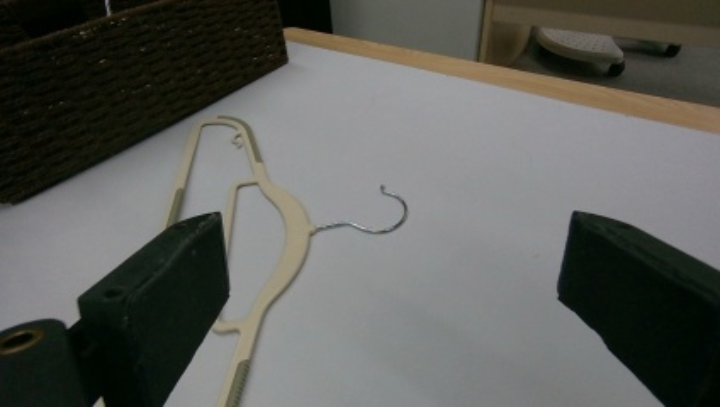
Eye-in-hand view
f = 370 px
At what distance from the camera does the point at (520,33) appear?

170 cm

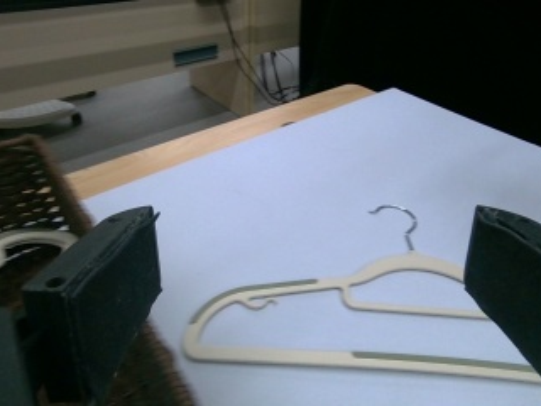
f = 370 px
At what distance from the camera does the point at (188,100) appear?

205 cm

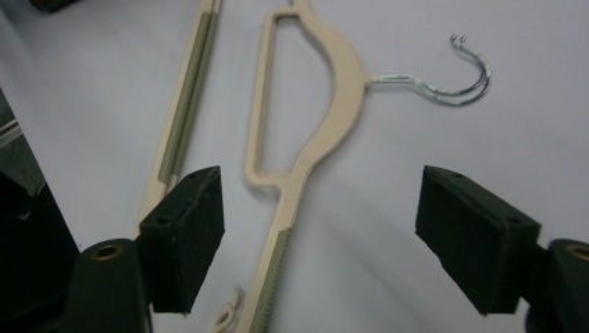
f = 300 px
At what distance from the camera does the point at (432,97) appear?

20 cm

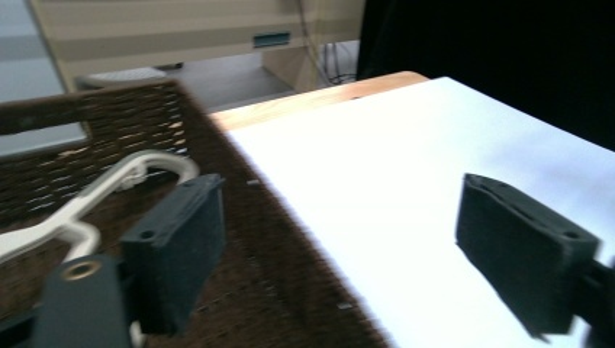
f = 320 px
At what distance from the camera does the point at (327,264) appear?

16 cm

